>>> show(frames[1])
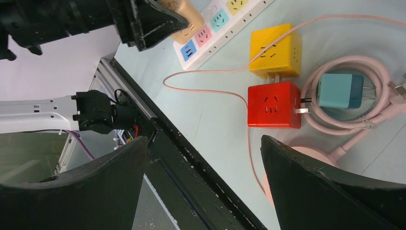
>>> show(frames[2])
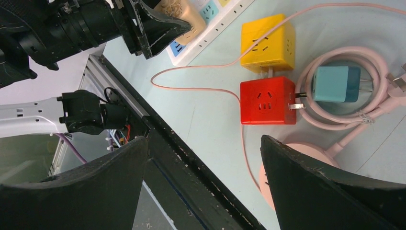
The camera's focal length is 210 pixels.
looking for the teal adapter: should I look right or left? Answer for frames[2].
right
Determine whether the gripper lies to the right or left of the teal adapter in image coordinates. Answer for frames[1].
left
